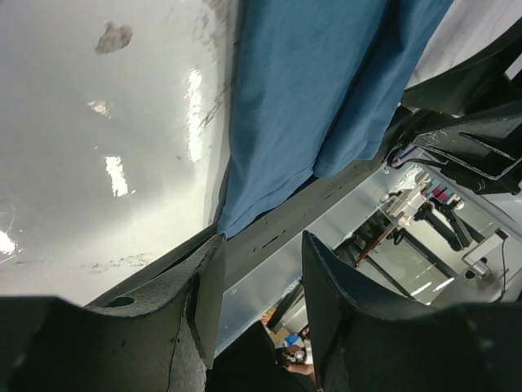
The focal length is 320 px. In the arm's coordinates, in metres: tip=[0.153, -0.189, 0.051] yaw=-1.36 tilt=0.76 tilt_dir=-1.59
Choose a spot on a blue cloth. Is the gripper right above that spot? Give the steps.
Blue cloth: pixel (327, 65)
Going straight down, the gripper lands at: (201, 176)
Offset right in the picture ≈ 0.085 m
Offset up in the picture ≈ 0.027 m
Picture right, in the arm's axes = (cos(yaw), sin(yaw)) = (cos(-1.36), sin(-1.36)) = (0.209, -0.978)
Picture up, in the arm's axes = (-sin(yaw), cos(yaw)) = (0.978, 0.209)
Move = offset right * picture right + offset up * picture up = 0.085 * (0.209, -0.978) + 0.027 * (0.978, 0.209) = (0.044, -0.077) m
New position = tip + move = (0.153, -0.189) + (0.044, -0.077) = (0.197, -0.266) m
Distance to move = sqrt(0.044^2 + (-0.077)^2) = 0.089 m
Lined up (within 0.02 m)? 0.089 >= 0.02, so no
